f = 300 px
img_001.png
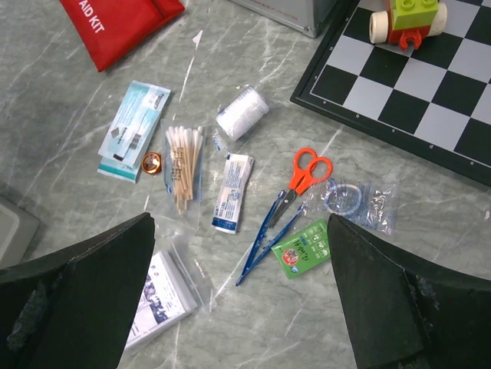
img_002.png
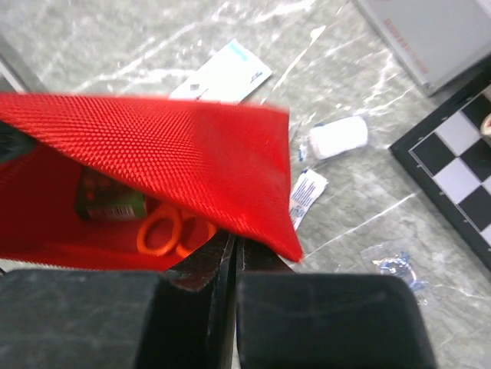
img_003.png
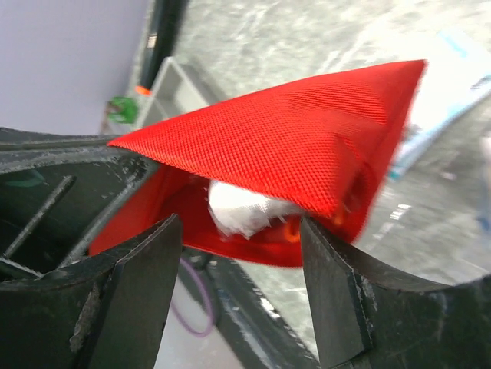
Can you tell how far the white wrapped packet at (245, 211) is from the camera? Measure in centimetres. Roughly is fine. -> Around 15 cm.
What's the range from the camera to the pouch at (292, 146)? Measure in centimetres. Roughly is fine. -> Around 10 cm.
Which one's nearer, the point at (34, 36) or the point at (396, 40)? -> The point at (396, 40).
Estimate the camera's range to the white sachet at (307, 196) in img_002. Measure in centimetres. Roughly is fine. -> Around 31 cm.
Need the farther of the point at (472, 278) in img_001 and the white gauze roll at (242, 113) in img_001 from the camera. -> The white gauze roll at (242, 113) in img_001.
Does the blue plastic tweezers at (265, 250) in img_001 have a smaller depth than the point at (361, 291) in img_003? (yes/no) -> No.
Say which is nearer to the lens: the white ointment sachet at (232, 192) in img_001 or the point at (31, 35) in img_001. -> The white ointment sachet at (232, 192) in img_001.
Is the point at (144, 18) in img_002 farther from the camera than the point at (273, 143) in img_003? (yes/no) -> Yes.
